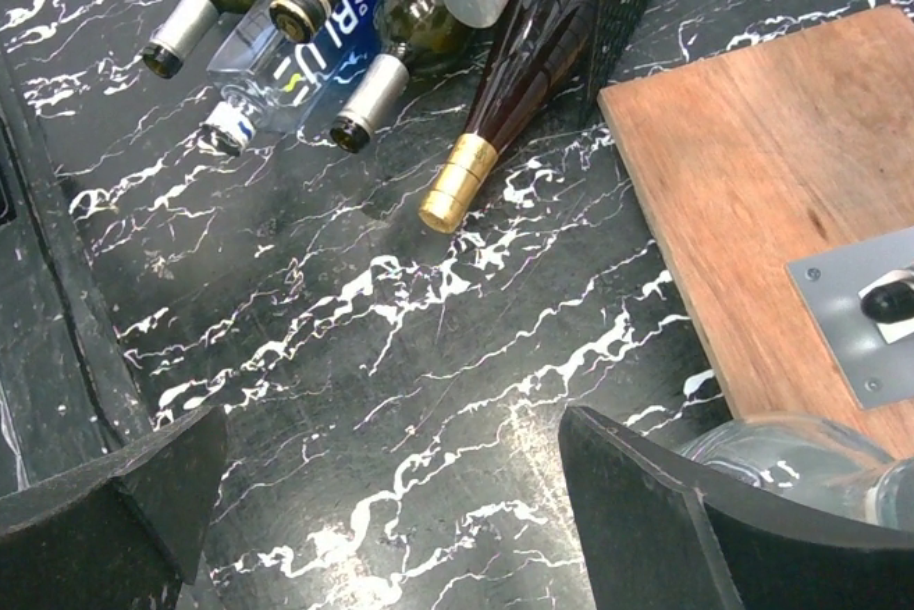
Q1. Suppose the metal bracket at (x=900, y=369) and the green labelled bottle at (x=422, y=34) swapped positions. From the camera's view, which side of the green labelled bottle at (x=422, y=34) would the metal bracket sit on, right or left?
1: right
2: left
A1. 2: left

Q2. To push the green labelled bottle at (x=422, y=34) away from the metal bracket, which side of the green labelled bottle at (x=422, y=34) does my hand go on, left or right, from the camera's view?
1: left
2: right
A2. 2: right

